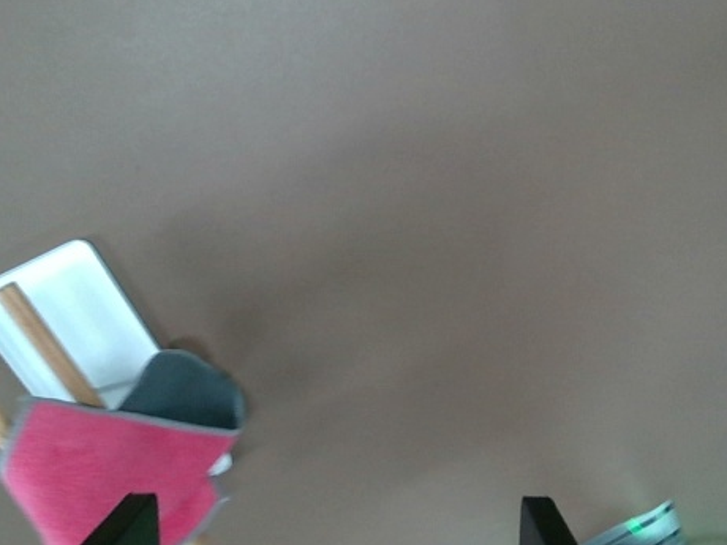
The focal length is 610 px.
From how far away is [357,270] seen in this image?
53.3 cm

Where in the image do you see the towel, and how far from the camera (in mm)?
[109, 477], 413 mm

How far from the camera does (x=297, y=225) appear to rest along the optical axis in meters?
0.51

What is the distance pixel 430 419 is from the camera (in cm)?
58.7

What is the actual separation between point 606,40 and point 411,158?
7.60 inches

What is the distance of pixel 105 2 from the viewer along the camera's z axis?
17.49 inches

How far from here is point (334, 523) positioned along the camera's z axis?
23.77 inches

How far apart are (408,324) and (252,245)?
0.513ft

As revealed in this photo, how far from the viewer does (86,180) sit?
47.7 cm

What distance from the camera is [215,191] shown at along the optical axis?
0.49 m

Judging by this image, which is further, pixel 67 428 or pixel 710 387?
pixel 710 387

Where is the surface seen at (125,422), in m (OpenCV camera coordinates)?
(-0.161, 0.102, 0.418)

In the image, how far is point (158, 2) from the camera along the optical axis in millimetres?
450

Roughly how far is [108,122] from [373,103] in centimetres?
20.4

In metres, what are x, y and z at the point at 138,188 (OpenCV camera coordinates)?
(-0.176, -0.066, 0.485)

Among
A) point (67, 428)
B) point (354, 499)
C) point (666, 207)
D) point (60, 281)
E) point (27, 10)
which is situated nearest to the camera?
point (67, 428)

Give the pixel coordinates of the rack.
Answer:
(56, 318)

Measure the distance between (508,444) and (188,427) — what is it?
1.055ft

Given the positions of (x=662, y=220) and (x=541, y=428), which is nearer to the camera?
(x=662, y=220)
